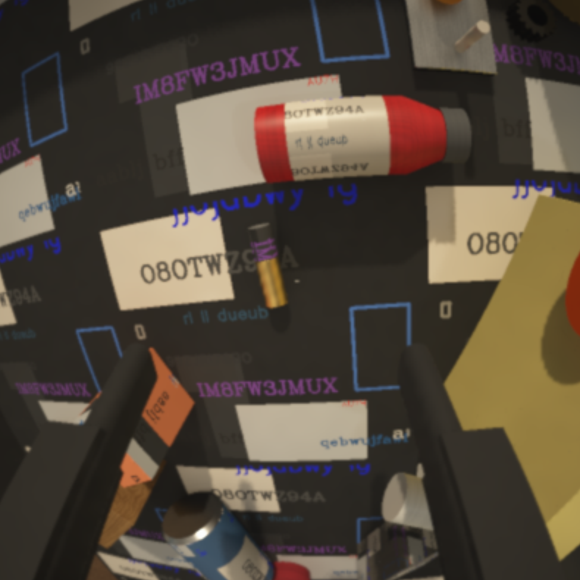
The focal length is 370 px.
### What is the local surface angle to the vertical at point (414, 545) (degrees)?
0

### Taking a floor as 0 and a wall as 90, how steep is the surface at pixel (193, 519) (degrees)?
90

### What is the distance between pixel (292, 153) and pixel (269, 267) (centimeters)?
7.3

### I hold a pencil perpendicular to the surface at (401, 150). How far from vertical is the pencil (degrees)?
26

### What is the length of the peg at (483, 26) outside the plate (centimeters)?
3.9

